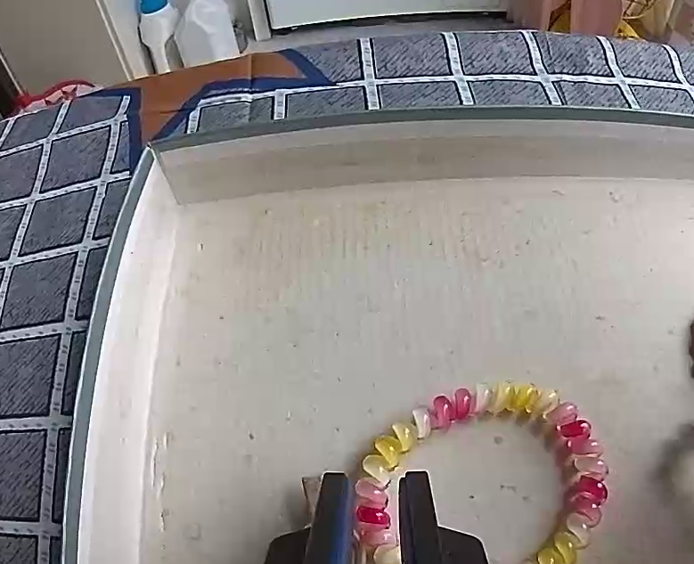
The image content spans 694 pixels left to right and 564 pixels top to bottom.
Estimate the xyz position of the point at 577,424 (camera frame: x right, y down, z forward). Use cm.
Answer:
(6.6, 4.0, 14.4)

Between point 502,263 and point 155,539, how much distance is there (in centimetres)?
14.7

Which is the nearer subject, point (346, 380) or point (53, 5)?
point (346, 380)

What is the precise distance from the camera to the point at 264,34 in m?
1.274

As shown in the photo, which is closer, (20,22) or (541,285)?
(541,285)

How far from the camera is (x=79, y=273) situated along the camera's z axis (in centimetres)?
20.9

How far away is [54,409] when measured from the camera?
6.97 inches

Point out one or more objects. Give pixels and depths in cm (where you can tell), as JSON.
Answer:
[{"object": "shallow tray", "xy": [213, 363], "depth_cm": 17.8}, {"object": "pink-and-yellow spiral tie", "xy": [485, 482]}]

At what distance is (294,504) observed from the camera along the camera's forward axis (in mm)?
148

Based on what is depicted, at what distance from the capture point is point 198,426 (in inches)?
6.51

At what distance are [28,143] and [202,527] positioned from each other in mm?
234

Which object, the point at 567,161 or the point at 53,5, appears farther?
the point at 53,5

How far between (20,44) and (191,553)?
1.015 meters

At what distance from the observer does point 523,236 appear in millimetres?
193

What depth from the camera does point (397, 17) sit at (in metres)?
1.230

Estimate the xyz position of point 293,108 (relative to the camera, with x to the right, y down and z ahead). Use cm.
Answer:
(-2.5, -8.1, 24.7)

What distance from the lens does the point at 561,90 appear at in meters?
0.242

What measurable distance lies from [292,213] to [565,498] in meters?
0.139
